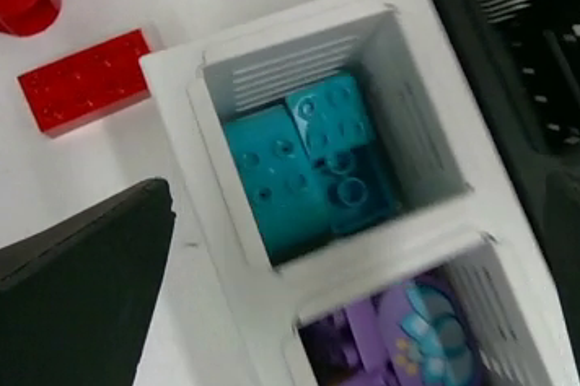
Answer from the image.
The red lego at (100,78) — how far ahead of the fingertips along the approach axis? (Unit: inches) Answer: 5.4
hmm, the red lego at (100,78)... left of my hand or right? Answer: left
